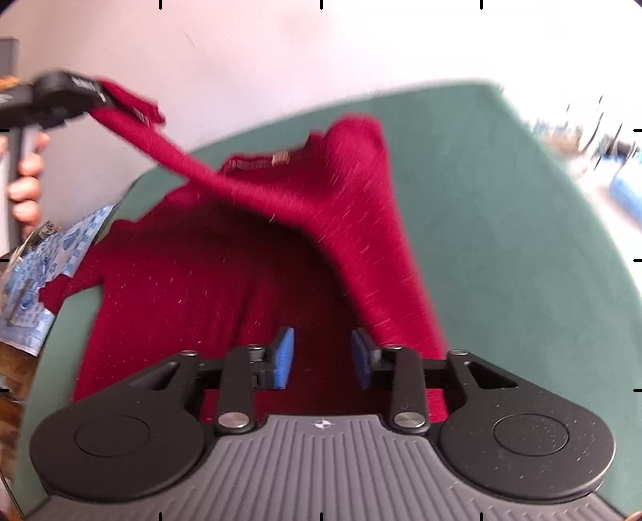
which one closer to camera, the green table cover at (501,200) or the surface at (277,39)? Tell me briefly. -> Closer: the green table cover at (501,200)
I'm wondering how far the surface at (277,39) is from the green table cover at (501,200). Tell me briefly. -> It's about 45.4 centimetres.
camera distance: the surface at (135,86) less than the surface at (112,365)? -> no
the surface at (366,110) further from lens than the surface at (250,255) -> yes
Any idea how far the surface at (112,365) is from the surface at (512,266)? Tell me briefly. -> It comes to 42.6 centimetres.
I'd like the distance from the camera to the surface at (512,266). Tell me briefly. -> The camera is 22.8 centimetres from the surface at (512,266).
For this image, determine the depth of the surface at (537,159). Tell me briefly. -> Estimated at 30.5 centimetres.
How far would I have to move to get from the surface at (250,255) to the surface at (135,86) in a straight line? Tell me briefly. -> Just about 53.9 centimetres.
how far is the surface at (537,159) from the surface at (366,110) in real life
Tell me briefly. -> About 32.6 centimetres.
